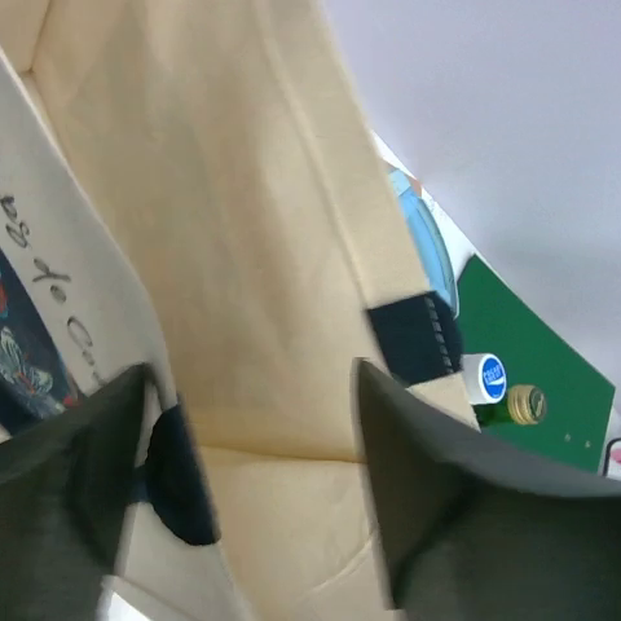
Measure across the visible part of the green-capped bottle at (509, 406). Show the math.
Physical span ~ 2.6 cm
Edges: (509, 387), (510, 422)
Span in pixels = sqrt((510 - 509)**2 + (422 - 387)**2) = 35 px
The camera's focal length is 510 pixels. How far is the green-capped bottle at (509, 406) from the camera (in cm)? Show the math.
Depth = focal length * physical span / span in pixels = 510 * 2.6 / 35 = 37.9 cm
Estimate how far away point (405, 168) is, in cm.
63.5
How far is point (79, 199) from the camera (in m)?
0.149
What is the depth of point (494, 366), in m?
0.305
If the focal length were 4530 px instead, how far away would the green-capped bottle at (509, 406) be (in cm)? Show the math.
Depth = focal length * physical span / span in pixels = 4530 * 2.6 / 35 = 336.5 cm
